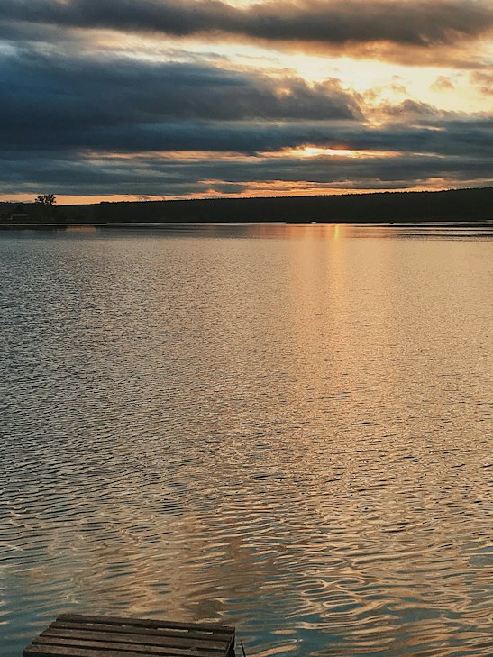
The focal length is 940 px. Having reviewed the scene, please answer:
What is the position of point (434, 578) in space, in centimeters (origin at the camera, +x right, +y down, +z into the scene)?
(299, 396, 1502)

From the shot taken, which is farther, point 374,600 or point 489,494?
point 489,494

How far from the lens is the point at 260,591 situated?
47.5 ft

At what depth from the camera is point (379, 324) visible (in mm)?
52173

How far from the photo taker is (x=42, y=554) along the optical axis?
15903 millimetres

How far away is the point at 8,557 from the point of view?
622 inches

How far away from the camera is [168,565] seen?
50.9 feet

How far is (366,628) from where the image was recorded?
1313 cm

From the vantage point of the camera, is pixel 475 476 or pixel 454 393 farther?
pixel 454 393

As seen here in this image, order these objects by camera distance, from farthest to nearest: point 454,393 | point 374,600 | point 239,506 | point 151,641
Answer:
point 454,393 > point 239,506 > point 374,600 > point 151,641

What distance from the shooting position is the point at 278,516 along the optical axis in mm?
18127

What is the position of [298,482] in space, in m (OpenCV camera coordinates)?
(1.13, 3.35, 20.51)

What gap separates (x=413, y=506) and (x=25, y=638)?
28.5 feet

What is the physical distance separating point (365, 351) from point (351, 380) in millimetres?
7847

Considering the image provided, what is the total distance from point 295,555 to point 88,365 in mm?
21684

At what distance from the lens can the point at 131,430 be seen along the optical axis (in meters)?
25.3

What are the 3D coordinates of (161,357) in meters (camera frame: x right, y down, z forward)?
(-3.50, 1.19, 38.79)

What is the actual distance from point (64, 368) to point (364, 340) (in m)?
16.0

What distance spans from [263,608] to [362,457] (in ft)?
31.2

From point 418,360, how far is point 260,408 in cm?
1178

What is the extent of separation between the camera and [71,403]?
2883 centimetres

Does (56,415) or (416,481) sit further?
(56,415)

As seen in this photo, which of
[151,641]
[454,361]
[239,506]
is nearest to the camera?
[151,641]
